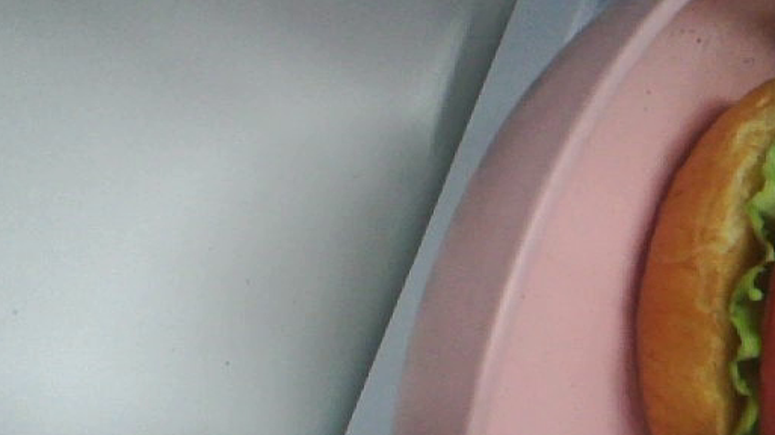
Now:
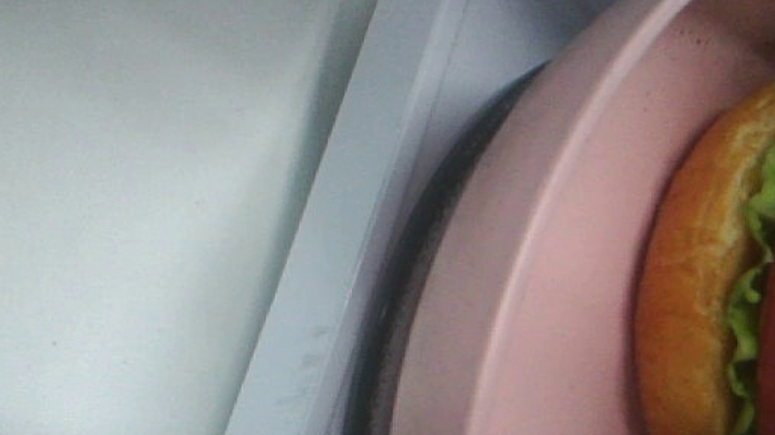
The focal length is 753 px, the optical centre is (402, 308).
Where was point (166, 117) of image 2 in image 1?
[351, 108]
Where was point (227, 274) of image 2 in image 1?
[384, 240]
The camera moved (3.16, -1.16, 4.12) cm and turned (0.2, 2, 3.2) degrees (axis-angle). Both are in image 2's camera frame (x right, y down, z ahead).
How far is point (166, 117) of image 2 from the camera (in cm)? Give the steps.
In image 1: (351, 108)
Lens distortion: small
Without the rotation = (351, 108) rotated by (-0.2, -2, -3.2) degrees = (314, 114)
Shift in x = 314 - 166 = 148 px
Pixels from centre = 314 - 402 = -88 px
Depth = (focal length * move right - pixels from centre * move ahead) / shift = (753 * 3.16 - (-88) * 4.12) / 148 = (2379.48 - (-362.56)) / 148 = 2742.04 / 148 = 18.5 cm
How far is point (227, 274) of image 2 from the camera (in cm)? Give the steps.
In image 1: (384, 240)
Lens distortion: small
Without the rotation = (384, 240) rotated by (-0.2, -2, -3.2) degrees = (354, 244)
Shift in x = 354 - 227 = 127 px
Pixels from centre = 354 - 402 = -48 px
Depth = (focal length * move right - pixels from centre * move ahead) / shift = (753 * 3.16 - (-48) * 4.12) / 127 = (2379.48 - (-197.76)) / 127 = 2577.24 / 127 = 20.3 cm
